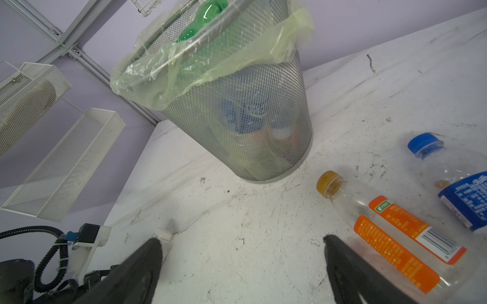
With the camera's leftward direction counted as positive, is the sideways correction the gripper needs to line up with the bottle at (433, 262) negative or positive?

negative

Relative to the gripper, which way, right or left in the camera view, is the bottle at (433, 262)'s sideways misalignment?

right

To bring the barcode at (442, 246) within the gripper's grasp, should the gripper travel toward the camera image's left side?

no

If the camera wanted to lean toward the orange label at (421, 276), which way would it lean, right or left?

right

